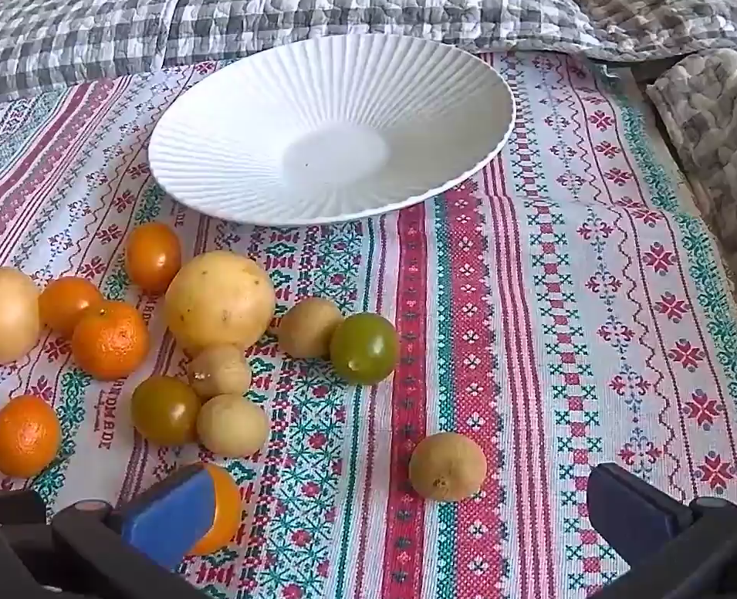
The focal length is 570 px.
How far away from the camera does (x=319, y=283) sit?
0.283 metres

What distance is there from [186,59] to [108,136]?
0.371ft

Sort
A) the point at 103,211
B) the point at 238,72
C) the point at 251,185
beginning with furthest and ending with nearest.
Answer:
1. the point at 238,72
2. the point at 103,211
3. the point at 251,185

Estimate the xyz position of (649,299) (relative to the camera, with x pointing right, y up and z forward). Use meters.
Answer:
(0.134, 0.001, 0.252)

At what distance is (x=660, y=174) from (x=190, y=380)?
28.5 centimetres

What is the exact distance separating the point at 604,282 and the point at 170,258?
217 millimetres

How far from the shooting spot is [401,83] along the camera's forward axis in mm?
366

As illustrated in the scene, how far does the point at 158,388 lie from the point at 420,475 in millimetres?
110

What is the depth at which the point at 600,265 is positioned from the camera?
268 mm

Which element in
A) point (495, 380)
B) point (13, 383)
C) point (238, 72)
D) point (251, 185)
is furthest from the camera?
point (238, 72)

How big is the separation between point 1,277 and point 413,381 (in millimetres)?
215

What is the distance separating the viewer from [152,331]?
273 millimetres

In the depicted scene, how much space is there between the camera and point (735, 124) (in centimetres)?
29.8

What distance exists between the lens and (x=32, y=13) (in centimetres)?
49.1

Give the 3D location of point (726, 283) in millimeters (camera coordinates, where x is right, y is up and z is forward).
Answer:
(181, 11, 251)

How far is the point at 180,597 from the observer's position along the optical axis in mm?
60

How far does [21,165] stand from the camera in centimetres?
39.7

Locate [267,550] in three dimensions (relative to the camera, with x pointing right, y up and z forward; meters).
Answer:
(-0.037, -0.089, 0.190)

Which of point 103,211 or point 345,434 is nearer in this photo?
point 345,434

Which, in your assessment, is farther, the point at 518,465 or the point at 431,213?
the point at 431,213

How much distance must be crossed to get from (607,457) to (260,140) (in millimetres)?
273

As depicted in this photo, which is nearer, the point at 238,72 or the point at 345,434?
the point at 345,434

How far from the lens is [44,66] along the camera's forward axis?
1.508ft
